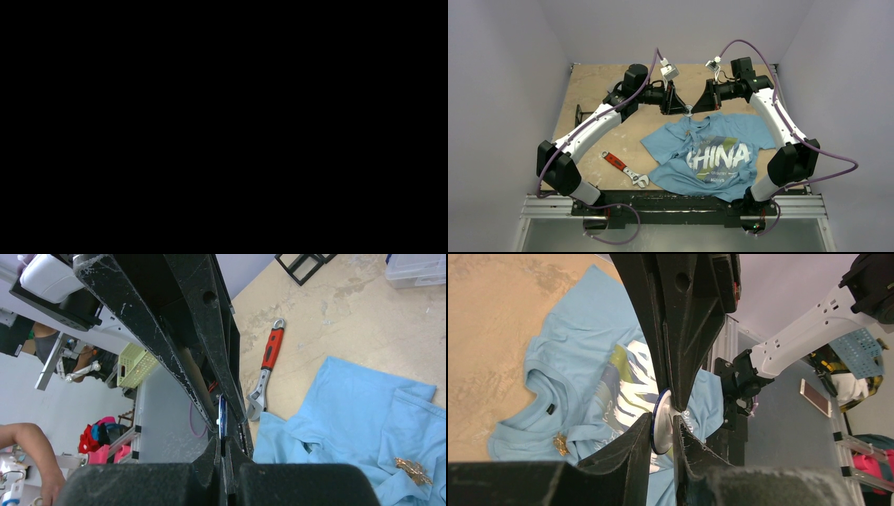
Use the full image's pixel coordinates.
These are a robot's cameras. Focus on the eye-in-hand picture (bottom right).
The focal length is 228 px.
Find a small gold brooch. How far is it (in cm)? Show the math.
Location: (560, 444)
Edge pixels: (558, 433), (563, 456)
Apparent span = √((563 − 558)² + (456 − 433)²) = 24 px
Real span ≈ 3.7 cm
Depth = focal length × real span / apparent span = 228 × 3.7 / 24 = 35.1 cm
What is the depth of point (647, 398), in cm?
47.7
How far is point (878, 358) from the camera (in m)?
0.890
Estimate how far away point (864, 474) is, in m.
0.704
